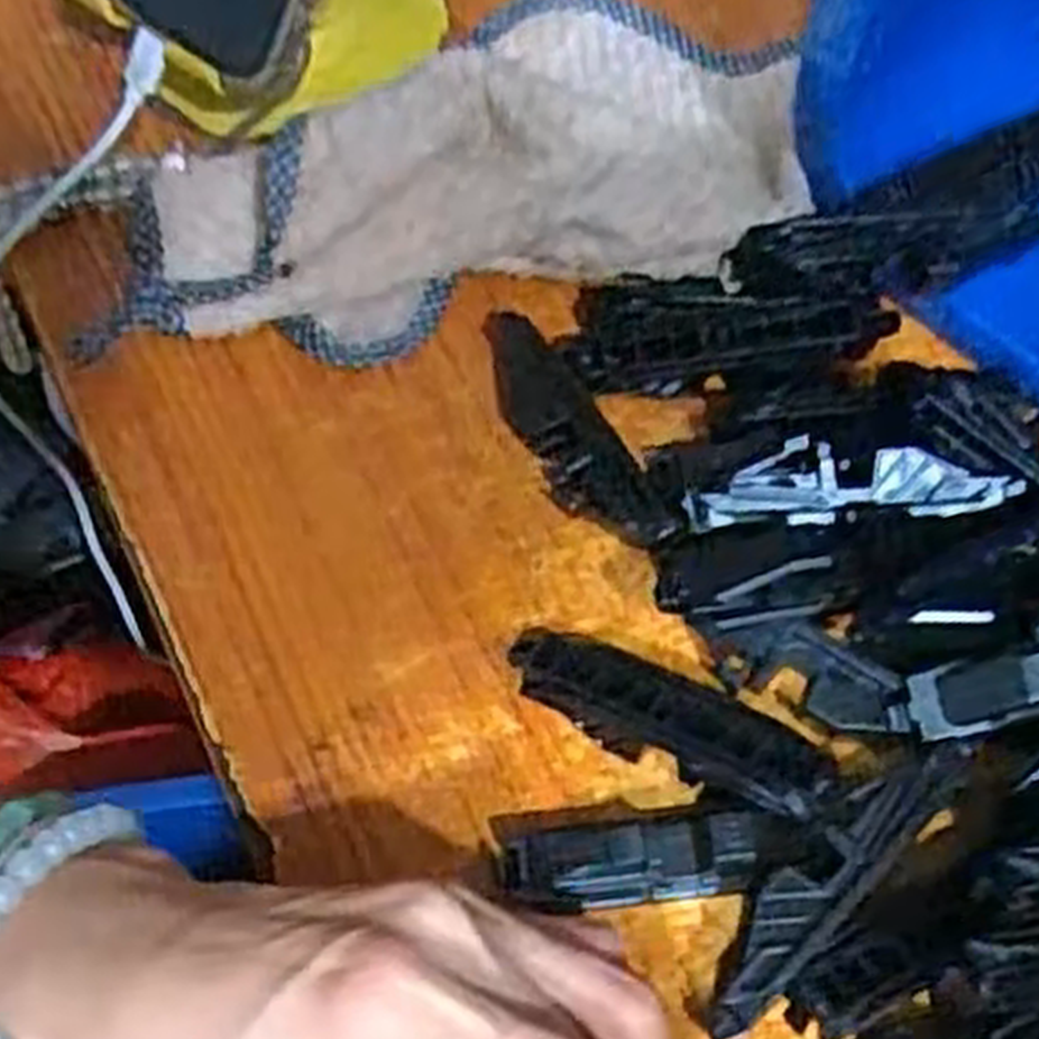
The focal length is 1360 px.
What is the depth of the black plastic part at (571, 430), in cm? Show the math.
Endpoints: (487, 319), (650, 551)
Actual size: about 7.3 cm
Apparent size = sqrt((650 - 487)^2 + (551 - 319)^2) = 284 px
Depth = focal length * actual size / apparent size = 1360 * 7.3 / 284 = 35.0 cm
